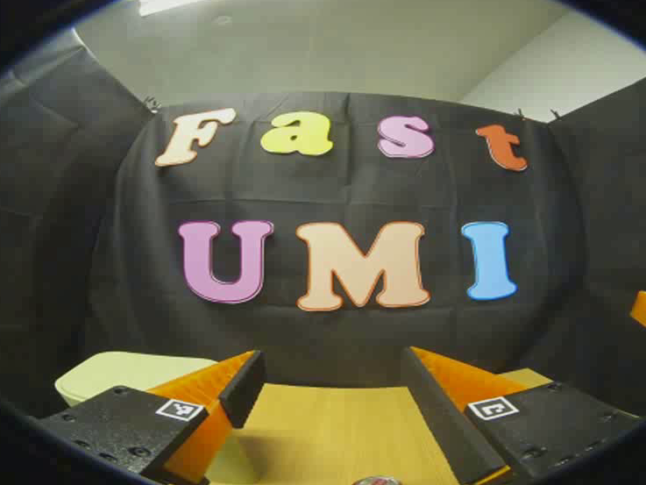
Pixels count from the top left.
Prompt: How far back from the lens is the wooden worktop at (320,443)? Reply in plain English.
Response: The wooden worktop at (320,443) appears at a camera distance of 19.3 in.

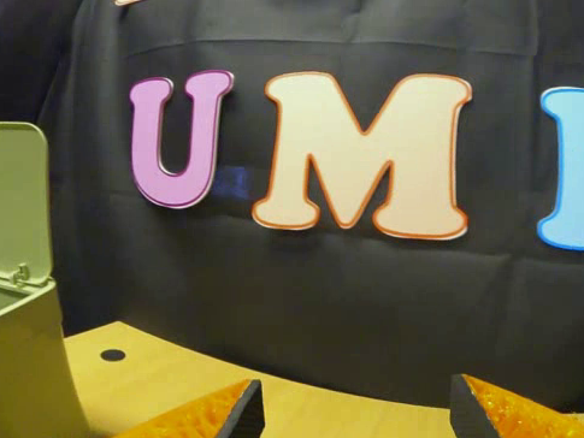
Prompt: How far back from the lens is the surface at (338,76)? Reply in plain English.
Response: The surface at (338,76) appears at a camera distance of 23.3 in.

